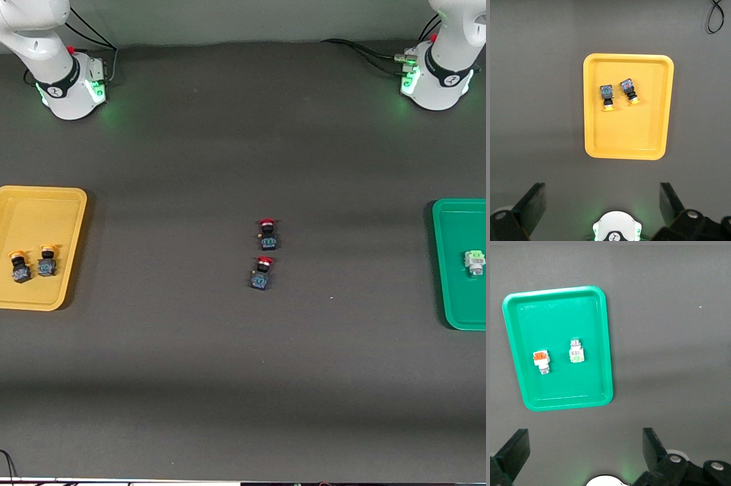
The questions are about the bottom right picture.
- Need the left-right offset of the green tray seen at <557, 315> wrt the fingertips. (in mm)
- 101 mm left
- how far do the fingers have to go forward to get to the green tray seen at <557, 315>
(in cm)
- Approximately 37.6 cm
